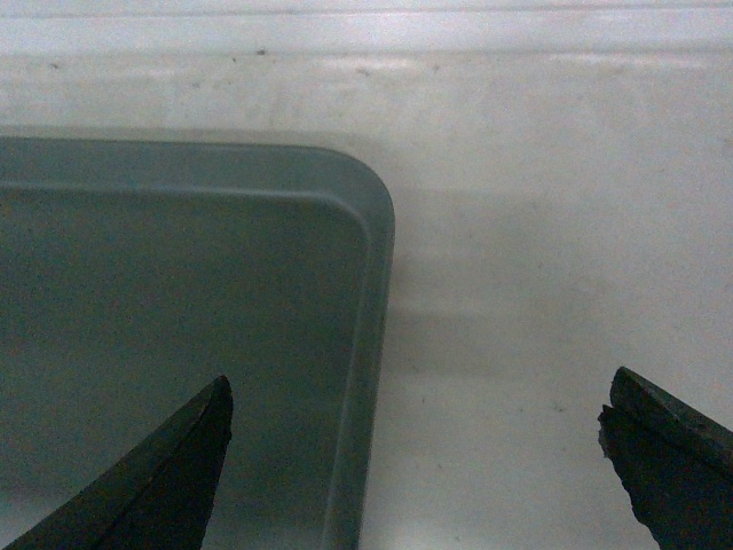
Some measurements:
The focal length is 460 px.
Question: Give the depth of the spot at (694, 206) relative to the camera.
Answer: 172mm

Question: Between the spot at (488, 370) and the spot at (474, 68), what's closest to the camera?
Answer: the spot at (488, 370)

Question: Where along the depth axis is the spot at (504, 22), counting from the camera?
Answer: 205mm

